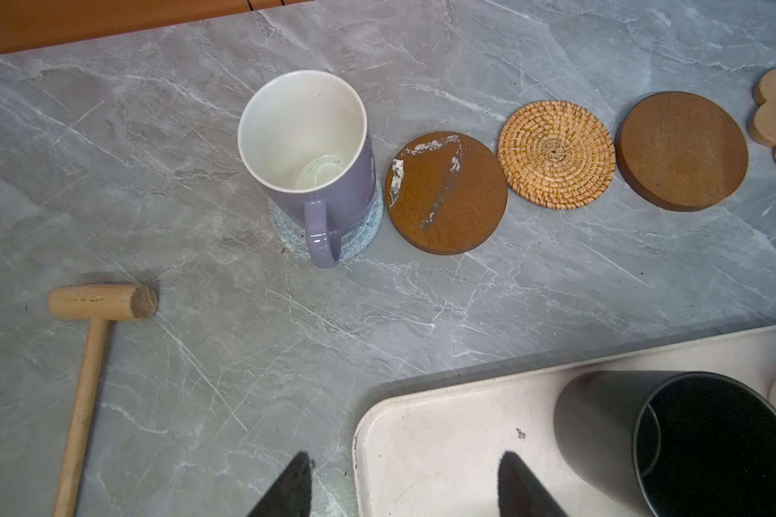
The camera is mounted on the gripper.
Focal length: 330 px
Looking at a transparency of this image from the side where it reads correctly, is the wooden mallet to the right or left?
left

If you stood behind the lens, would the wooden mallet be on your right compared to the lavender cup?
no

